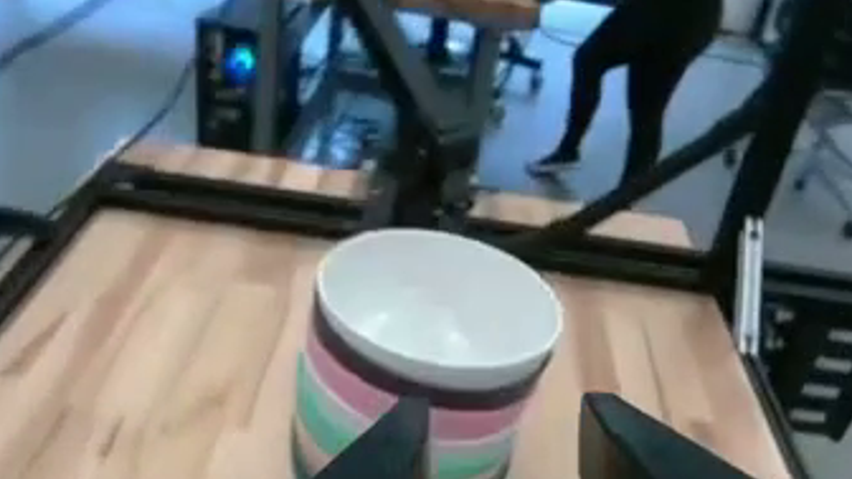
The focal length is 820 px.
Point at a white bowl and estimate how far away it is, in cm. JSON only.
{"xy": [437, 305], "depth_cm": 49.7}
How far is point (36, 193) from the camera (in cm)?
261.8
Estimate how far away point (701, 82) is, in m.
4.520
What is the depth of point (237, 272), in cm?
87.6
